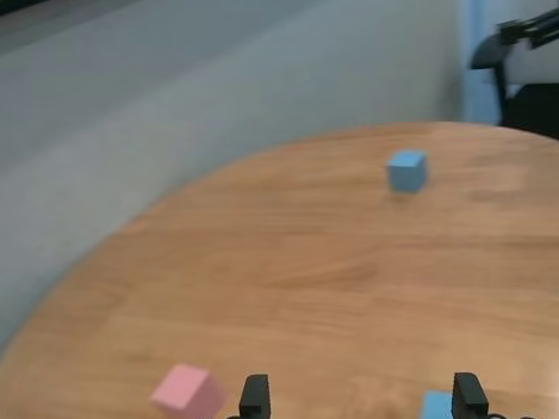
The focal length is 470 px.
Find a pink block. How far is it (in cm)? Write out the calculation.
Location: (190, 393)
Edges: (167, 376), (214, 414)
Size in pixels = sqrt((214 - 167)**2 + (414 - 376)**2) = 60 px
Actual size ~ 4.1 cm
Depth = focal length * actual size / size in pixels = 470 * 4.1 / 60 = 32.1 cm
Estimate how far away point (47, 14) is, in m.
0.460
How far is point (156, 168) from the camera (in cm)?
59.6
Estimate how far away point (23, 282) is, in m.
0.492
